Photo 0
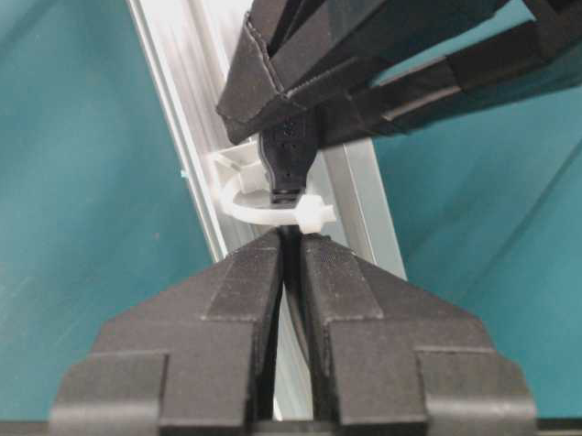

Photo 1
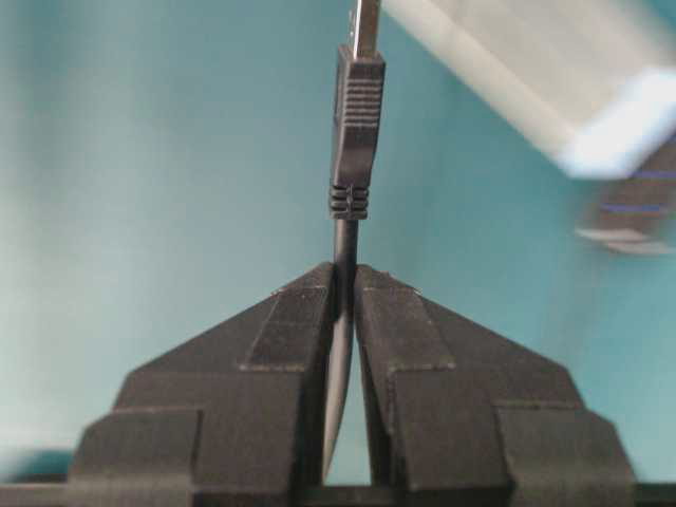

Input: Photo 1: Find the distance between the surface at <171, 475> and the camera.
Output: Close to 0.068m.
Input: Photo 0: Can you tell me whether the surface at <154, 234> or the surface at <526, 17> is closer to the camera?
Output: Closer: the surface at <154, 234>
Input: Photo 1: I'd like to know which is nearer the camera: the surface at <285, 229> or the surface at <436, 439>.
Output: I'd say the surface at <436, 439>.
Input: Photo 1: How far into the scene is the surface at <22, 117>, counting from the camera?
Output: Approximately 0.316m.
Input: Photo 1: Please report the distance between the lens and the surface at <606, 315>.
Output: About 0.423m from the camera.
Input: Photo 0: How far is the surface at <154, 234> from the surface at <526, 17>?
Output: 0.171m or so.
